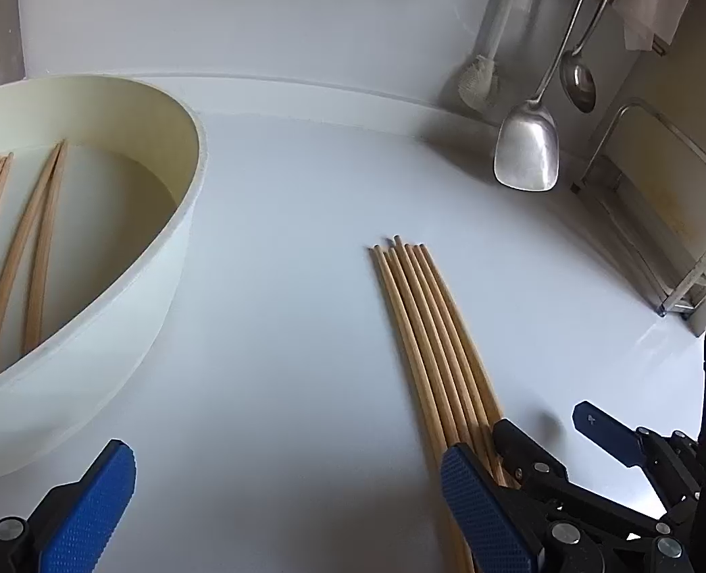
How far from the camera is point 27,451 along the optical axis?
0.345 ft

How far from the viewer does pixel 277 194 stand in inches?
11.72

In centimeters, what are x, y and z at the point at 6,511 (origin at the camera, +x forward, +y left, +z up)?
(10.7, 14.1, -9.1)

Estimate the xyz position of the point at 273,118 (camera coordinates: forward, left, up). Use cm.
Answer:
(39.2, 7.4, 17.2)

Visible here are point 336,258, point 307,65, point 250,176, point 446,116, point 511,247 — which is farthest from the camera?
point 446,116

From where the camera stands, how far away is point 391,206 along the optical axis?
0.326m

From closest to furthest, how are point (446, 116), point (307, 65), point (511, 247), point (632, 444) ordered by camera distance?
point (632, 444) < point (511, 247) < point (307, 65) < point (446, 116)

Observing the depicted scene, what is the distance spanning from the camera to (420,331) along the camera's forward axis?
0.775ft

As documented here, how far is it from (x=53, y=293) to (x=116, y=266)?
35 mm

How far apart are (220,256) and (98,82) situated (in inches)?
6.15

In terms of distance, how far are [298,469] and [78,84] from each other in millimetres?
286

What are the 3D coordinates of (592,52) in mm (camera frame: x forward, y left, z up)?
(385, -302, 288)

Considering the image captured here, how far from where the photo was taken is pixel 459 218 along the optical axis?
345mm

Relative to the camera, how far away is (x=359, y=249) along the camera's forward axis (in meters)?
0.277

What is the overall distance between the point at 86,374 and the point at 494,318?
24.1 centimetres

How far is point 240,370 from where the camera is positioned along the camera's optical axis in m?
0.191

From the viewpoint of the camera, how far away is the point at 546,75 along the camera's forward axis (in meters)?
0.351

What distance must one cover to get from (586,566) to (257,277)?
0.213m

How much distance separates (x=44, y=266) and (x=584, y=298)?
0.390m

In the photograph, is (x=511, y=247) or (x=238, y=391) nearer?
(x=238, y=391)

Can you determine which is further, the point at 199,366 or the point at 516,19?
the point at 516,19

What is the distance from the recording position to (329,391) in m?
0.197

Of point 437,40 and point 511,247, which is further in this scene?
point 437,40
